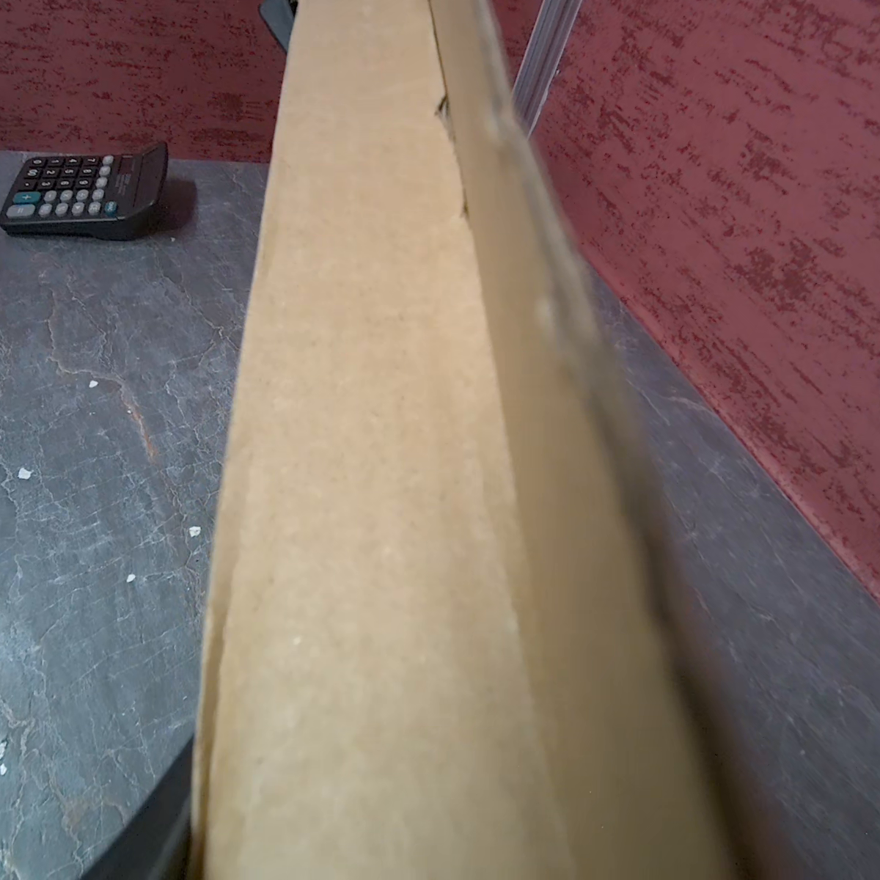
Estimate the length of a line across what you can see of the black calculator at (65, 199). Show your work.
Physical span ≈ 14.5 cm
Edges: (2, 206), (162, 189)
Apparent span = √((162 − 2)² + (206 − 189)²) = 161 px
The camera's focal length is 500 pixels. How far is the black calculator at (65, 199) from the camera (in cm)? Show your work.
Depth = focal length × physical span ÷ apparent span = 500 × 14.5 ÷ 161 = 45.0 cm
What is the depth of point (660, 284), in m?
0.570
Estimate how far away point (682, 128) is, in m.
0.523
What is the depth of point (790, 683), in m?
0.334
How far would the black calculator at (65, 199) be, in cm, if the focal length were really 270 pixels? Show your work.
Depth = focal length × physical span ÷ apparent span = 270 × 14.5 ÷ 161 = 24.3 cm
